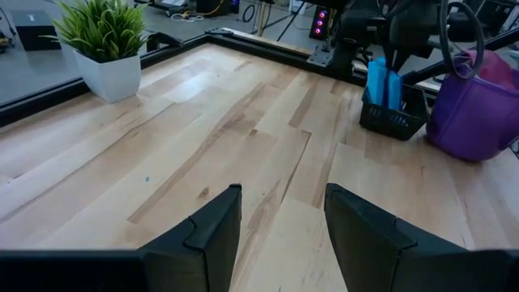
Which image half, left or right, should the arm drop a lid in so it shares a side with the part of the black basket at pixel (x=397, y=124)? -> Right.
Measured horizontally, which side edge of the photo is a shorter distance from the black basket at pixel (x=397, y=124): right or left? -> Right.
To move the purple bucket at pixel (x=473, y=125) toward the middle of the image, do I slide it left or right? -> Left.
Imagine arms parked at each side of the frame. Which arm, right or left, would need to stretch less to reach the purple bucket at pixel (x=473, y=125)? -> Right.
